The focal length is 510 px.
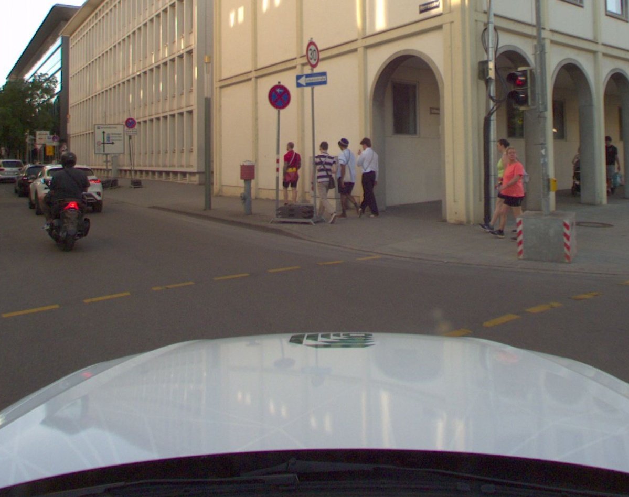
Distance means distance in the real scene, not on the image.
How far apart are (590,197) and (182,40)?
892 inches

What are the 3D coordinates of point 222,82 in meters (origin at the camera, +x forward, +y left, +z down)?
(18.41, 3.49, -6.16)

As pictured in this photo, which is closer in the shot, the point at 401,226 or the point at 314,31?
the point at 401,226

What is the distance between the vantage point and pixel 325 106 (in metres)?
13.7

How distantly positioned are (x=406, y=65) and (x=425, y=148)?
2.39 m

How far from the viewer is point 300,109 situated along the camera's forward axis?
47.7 ft

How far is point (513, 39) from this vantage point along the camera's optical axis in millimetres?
10738

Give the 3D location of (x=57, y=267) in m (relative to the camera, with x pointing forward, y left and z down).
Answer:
(8.08, 3.92, 0.25)

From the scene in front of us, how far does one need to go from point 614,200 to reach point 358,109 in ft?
25.2

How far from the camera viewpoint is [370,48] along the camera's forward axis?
39.2ft

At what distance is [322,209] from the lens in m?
11.8

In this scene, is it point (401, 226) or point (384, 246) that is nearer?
point (384, 246)

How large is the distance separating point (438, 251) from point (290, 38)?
9.54m

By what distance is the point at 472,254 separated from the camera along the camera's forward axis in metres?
7.81

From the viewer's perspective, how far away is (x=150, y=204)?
18567 millimetres

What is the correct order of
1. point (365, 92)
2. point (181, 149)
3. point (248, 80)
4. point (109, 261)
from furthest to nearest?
point (181, 149), point (248, 80), point (365, 92), point (109, 261)

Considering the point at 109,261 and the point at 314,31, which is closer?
the point at 109,261

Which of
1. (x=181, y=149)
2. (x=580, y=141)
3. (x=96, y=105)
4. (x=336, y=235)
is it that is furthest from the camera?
(x=96, y=105)

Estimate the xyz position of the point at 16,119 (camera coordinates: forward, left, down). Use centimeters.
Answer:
(6378, 3818, -1626)

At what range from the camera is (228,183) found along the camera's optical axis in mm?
19059

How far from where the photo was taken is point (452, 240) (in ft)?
28.9

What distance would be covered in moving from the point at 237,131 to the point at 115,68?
1038 inches

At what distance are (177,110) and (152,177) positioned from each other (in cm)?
638
